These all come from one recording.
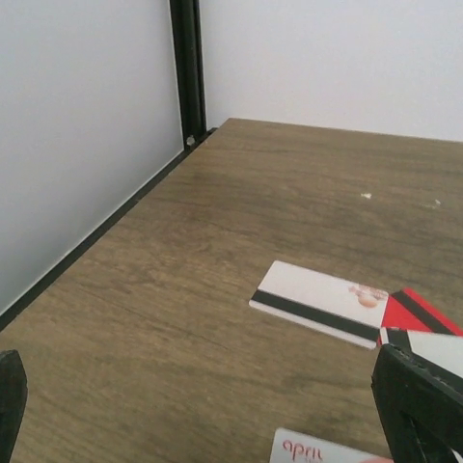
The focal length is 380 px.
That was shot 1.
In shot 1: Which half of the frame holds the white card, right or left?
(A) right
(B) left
(A) right

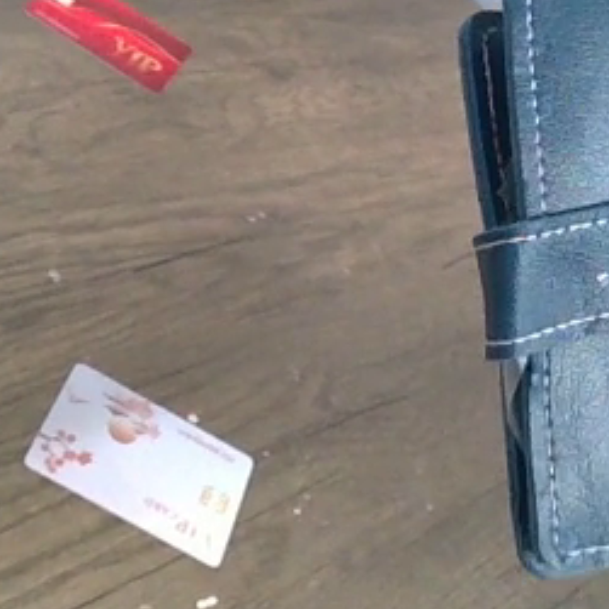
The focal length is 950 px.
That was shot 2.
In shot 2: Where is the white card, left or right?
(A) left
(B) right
(A) left

